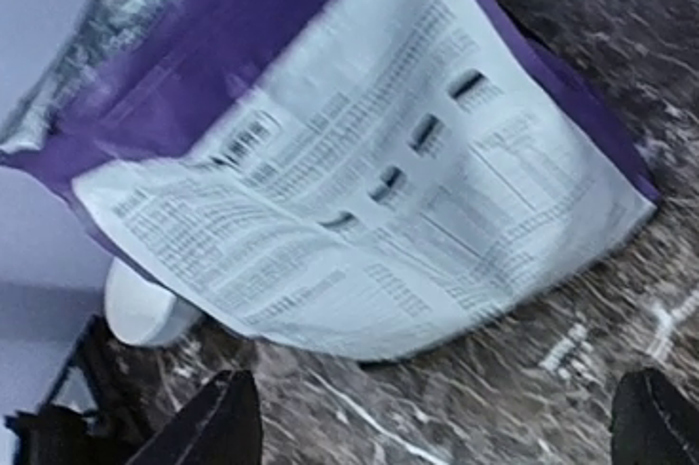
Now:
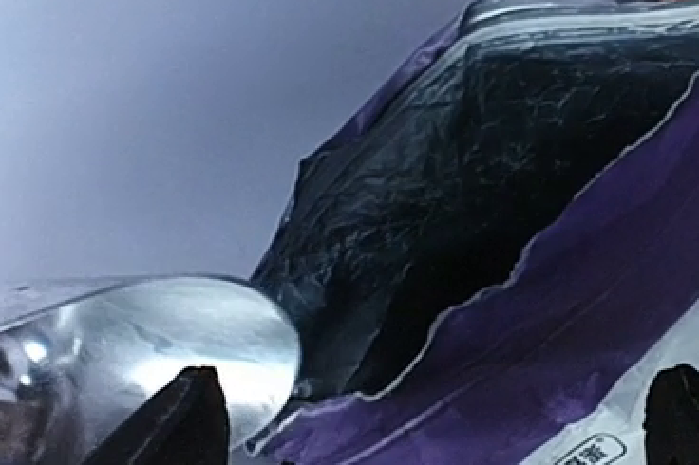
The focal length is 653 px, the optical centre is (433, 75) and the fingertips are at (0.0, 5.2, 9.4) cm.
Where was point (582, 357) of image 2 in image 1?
[241, 48]
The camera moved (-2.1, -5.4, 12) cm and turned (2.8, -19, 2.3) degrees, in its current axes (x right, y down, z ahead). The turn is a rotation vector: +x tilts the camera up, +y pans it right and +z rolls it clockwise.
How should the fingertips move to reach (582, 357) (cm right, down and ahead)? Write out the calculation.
In image 1: (241, 48)
Lens distortion: too large to triangulate
Estimated depth: about 10.7 cm
Right of the camera: about 2.7 cm
Down from the camera: about 5.0 cm
Offset = (right, down, depth) - fingertips = (2.7, 5.0, 10.7) - (0.0, 5.2, 9.4) = (2.7, -0.2, 1.3) cm
Between the fingers? maybe
